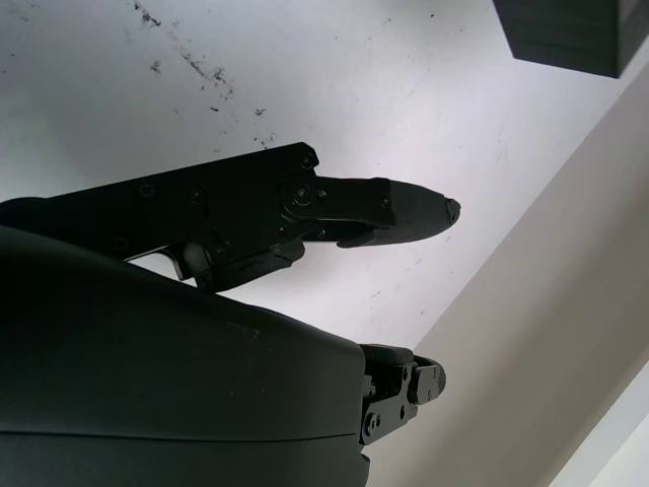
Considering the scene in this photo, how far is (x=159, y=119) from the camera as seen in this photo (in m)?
0.180

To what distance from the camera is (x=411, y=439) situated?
569 millimetres

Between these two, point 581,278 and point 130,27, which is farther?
point 581,278

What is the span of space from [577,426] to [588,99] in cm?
45.7

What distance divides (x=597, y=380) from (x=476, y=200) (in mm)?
343

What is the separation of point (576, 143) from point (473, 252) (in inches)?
9.97

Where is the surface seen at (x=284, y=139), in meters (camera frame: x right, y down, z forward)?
(-0.028, -0.061, 0.232)

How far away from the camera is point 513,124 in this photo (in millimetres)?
424

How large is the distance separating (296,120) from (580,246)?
535 millimetres

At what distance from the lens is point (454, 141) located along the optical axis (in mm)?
358

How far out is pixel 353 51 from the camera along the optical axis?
0.232 meters

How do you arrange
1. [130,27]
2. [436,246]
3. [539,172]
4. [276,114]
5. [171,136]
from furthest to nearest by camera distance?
[539,172]
[436,246]
[276,114]
[171,136]
[130,27]

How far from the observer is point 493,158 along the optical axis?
0.430 m

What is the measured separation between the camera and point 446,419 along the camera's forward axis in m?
0.567

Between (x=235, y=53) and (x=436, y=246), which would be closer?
(x=235, y=53)

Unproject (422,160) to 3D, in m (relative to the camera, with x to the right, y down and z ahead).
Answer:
(0.076, -0.071, 0.339)

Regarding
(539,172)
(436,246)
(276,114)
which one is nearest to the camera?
(276,114)

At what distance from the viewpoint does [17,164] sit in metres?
0.152

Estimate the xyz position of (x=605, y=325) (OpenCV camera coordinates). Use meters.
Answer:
(0.399, 0.118, 0.578)

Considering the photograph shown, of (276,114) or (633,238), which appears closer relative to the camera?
(276,114)

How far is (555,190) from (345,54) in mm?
485

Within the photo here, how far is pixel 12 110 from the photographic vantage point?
14.2cm

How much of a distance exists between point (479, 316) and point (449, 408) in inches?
5.45
